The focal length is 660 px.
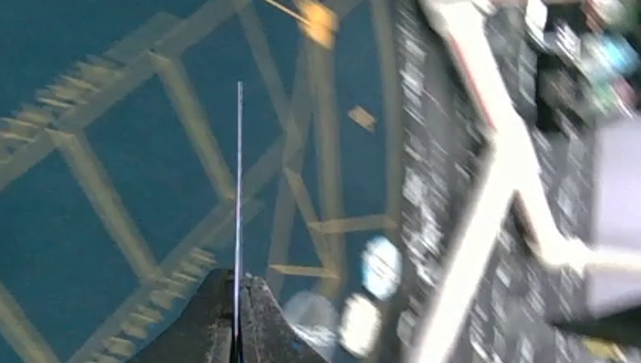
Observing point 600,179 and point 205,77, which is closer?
point 205,77

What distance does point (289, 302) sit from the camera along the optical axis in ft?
1.29

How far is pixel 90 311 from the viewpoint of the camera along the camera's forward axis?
10.91 inches

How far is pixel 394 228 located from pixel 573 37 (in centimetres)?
33.5

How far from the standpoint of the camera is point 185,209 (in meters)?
0.32

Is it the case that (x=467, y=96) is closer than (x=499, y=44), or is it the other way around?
(x=467, y=96)

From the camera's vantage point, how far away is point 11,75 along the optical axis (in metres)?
0.24

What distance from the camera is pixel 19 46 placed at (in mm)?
241

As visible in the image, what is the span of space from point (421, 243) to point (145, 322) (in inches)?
11.19

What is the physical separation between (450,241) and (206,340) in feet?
1.64

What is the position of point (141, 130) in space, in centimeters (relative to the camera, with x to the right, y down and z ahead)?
(-8.1, -2.3, 29.2)

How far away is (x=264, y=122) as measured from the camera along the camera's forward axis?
0.36 metres

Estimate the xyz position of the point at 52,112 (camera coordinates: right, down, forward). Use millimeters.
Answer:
(-107, -28, 254)

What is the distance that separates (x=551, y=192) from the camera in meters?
0.79

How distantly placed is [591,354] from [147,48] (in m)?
0.92

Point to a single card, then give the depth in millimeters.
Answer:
(238, 171), 348 millimeters

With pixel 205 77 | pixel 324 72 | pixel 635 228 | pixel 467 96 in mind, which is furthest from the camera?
pixel 635 228

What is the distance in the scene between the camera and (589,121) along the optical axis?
752 millimetres
